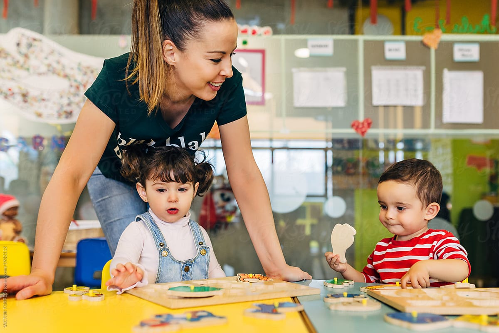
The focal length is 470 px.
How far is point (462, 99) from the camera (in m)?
2.869
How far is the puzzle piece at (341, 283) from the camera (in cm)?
86.6
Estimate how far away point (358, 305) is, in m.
0.618
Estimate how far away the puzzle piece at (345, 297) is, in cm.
67.8
